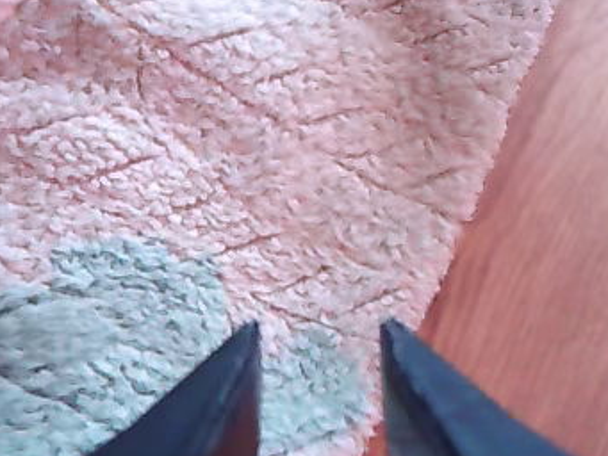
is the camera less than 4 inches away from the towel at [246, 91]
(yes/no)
no
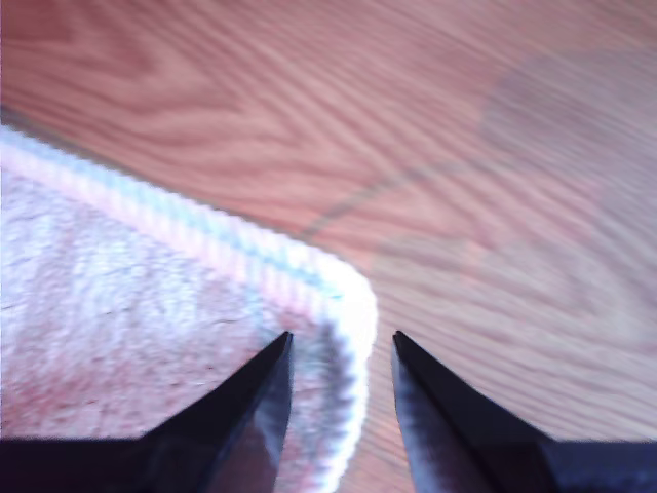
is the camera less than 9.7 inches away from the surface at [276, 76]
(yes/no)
yes
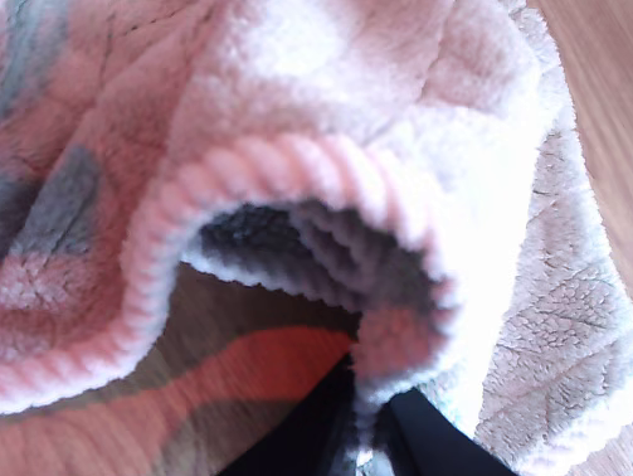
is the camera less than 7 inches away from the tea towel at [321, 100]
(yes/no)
yes
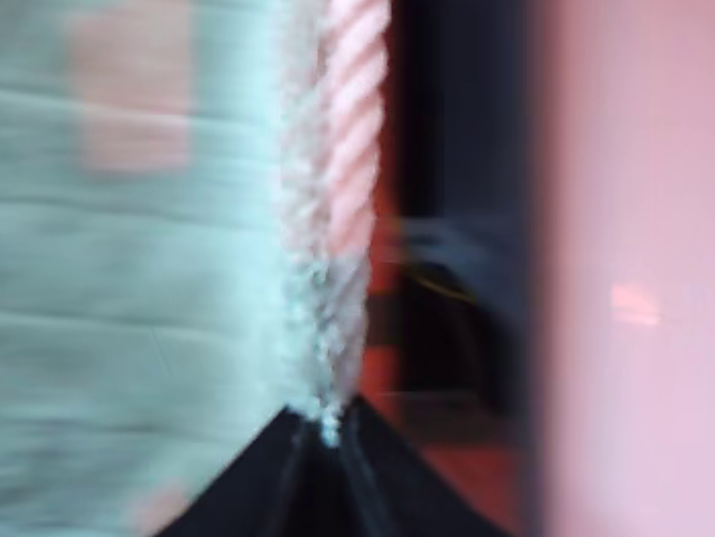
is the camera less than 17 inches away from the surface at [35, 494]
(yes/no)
yes
